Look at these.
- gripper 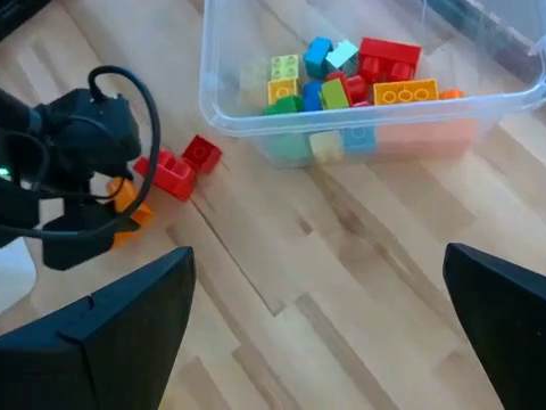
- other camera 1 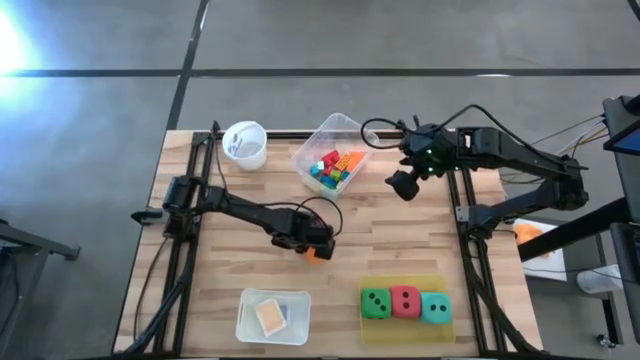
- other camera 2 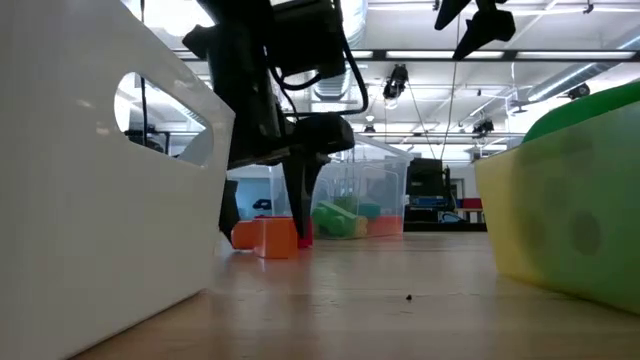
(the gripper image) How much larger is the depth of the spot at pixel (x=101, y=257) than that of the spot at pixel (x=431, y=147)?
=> I'd say 77 millimetres.
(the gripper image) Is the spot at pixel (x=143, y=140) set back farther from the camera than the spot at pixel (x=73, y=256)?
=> yes
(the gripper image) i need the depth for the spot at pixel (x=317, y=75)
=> Roughly 415 millimetres from the viewpoint.
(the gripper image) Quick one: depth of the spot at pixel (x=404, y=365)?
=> Depth: 339 millimetres.
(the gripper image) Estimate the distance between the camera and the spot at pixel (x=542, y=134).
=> Roughly 360 millimetres.
